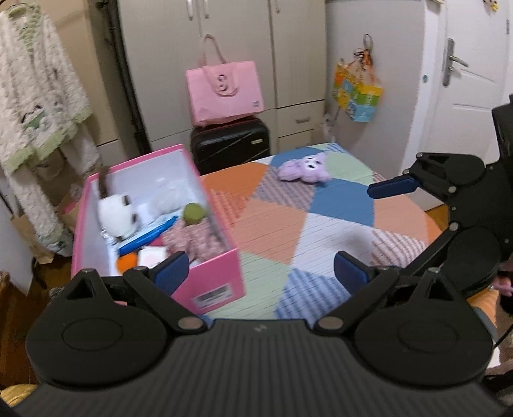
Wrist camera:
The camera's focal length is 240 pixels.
[request] If one sentence says the colourful bag @ 357,89 is not left of centre and another says the colourful bag @ 357,89 is not right of centre, which sentence is wrong, the second or the first?
A) the second
B) the first
[reply] A) the second
[request] Does the right half of the photo contain less or more of the colourful bag @ 357,89 than the left half?
A) less
B) more
[reply] B) more
